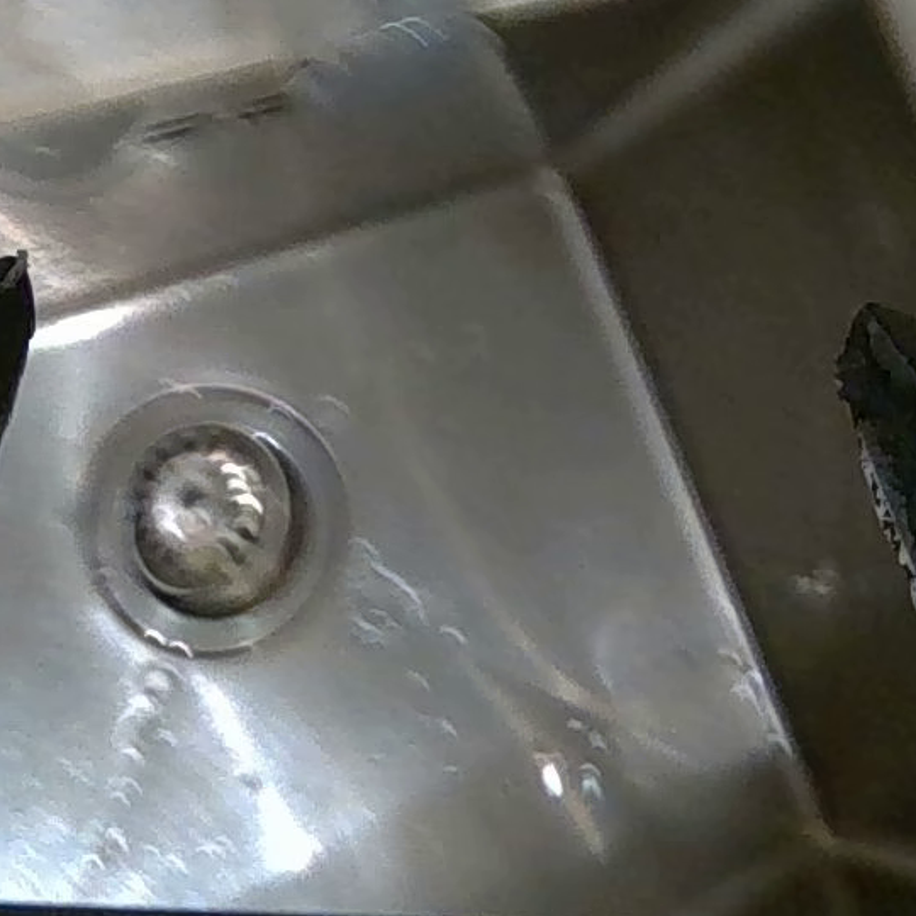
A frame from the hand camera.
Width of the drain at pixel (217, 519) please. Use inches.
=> around 4.7 inches
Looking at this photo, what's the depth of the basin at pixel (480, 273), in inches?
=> around 22.4 inches
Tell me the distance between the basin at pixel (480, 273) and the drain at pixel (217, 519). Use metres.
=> around 0.189 metres
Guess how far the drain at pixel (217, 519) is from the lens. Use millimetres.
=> around 488 millimetres
